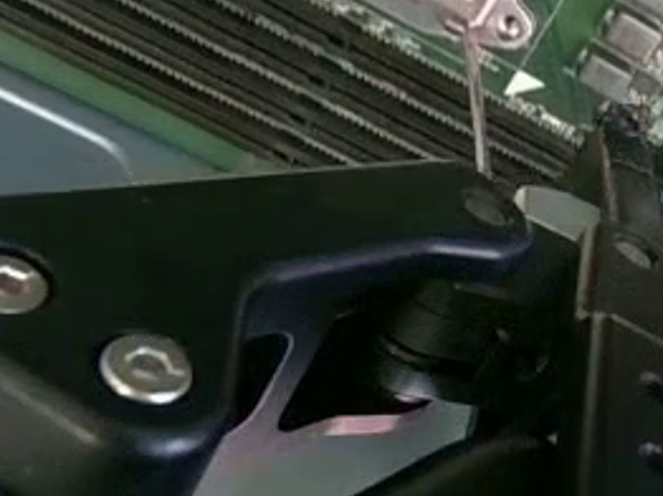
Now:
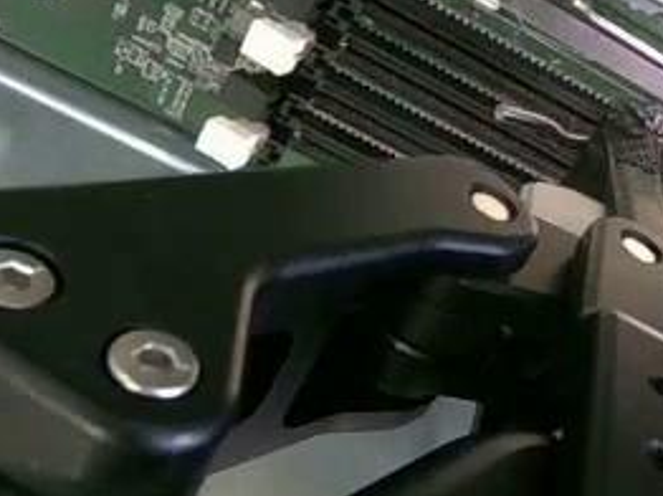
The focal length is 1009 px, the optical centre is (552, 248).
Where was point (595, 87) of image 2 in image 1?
out of view
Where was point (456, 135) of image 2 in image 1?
[121, 2]
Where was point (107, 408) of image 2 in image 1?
on the gripper
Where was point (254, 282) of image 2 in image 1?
on the gripper
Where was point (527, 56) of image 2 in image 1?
out of view
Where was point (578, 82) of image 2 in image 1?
out of view
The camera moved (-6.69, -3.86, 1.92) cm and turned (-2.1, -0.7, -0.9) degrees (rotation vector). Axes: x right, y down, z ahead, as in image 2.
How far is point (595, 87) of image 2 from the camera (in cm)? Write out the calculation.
Match in image 1: out of view, so can't triangulate
Depth by eye ≈ 17.9 cm
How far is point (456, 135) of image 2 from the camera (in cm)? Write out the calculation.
Match in image 1: (121, 2)
Lens distortion: small
Corrected for the turn = (121, 2) rotated by (2.1, 0.7, 0.9) degrees = (136, -43)
Disparity in x = 136 − 456 = -320 px
Pixels from centre = 136 − 552 = -416 px
Depth = (focal length × move right − pixels from centre × move ahead) / disparity = (1009 × (-6.69) − (-416) × 1.92) / (-320) = (-6750.21 − (-798.72)) / (-320) = -5951.49 / (-320) = 18.6 cm
